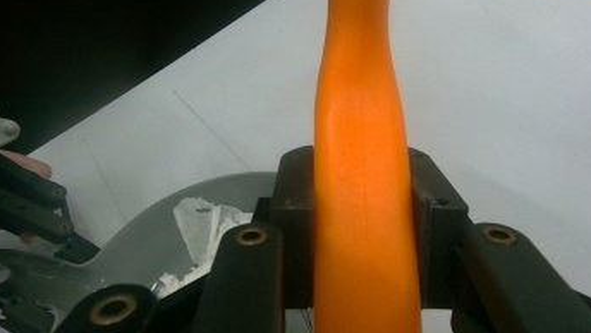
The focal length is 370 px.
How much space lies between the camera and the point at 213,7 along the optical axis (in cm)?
44.6

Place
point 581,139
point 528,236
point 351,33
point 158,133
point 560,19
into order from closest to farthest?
1. point 351,33
2. point 528,236
3. point 581,139
4. point 560,19
5. point 158,133

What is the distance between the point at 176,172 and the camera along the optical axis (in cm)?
30.1

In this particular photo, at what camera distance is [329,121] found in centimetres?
9.3

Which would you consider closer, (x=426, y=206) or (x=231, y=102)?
(x=426, y=206)

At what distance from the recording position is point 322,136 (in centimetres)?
9.2

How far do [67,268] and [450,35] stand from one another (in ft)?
1.049

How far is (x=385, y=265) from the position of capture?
78mm

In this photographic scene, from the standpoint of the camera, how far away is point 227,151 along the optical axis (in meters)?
0.297

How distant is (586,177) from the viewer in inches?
7.70

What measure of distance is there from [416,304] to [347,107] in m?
0.048

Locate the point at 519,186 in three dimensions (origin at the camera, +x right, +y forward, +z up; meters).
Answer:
(0.128, 0.205, -0.011)

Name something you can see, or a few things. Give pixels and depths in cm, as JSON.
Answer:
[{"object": "orange handle", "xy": [359, 163], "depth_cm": 8.7}, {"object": "pan", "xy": [140, 237], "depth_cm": 23.9}]

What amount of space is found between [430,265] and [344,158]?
0.030m

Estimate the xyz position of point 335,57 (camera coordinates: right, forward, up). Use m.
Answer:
(0.011, 0.099, 0.029)

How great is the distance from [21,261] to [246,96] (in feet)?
0.638

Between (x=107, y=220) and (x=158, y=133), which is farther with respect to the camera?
(x=158, y=133)

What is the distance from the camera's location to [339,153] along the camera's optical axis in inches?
3.48
